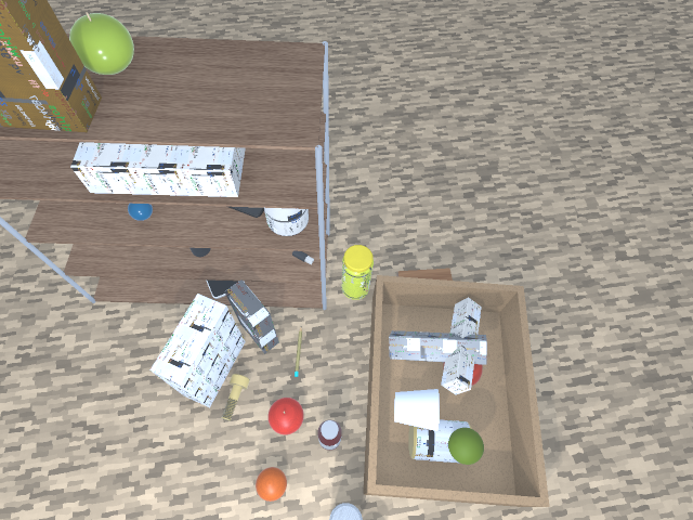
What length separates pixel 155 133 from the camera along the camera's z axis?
584 mm

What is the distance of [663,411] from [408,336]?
1.828ft

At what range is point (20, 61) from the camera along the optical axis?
0.490 meters

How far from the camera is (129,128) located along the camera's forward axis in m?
0.587

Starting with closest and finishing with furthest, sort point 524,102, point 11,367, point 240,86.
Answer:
1. point 240,86
2. point 11,367
3. point 524,102

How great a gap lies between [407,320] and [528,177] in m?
0.533

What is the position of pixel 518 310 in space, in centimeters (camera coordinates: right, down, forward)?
(34.4, 10.1, 94.0)

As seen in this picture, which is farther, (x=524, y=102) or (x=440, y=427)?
(x=524, y=102)

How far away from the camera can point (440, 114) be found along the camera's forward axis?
133.6 centimetres

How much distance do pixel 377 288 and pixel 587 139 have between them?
81.1 cm

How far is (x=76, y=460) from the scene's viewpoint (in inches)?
35.12

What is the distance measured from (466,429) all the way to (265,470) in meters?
0.368

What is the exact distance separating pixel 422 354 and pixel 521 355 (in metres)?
0.190

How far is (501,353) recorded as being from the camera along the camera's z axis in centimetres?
101.0

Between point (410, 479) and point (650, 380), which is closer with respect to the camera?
point (410, 479)

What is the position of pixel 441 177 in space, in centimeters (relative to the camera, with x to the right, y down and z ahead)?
(24.9, -21.7, 123.1)

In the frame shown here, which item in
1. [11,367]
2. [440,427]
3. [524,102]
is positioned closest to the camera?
[440,427]

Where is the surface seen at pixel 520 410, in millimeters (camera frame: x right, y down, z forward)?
(330, 285, 890)

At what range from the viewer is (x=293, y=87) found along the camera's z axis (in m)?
0.628

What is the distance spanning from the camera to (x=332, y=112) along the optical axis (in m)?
1.328

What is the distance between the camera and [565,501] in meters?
0.883

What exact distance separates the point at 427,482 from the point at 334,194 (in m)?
0.689
